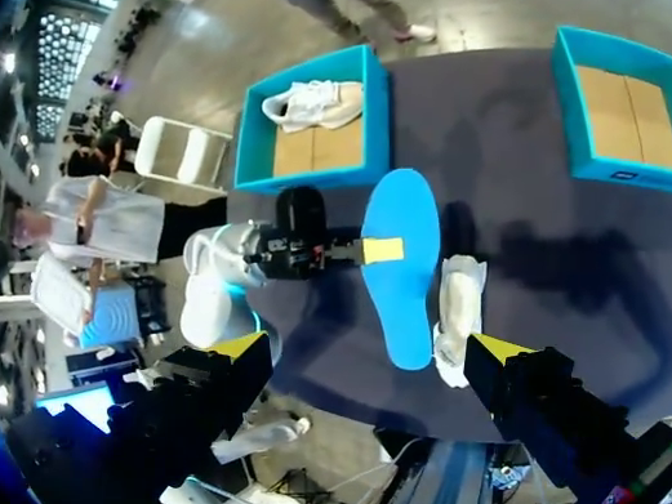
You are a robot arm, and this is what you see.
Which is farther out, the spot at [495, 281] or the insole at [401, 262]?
spot at [495, 281]
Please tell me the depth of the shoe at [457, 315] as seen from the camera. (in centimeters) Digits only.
43.6
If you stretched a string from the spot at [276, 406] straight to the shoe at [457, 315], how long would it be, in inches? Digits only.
81.5
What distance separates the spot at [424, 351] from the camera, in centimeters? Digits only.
31.6
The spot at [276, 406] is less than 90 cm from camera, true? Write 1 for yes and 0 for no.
0
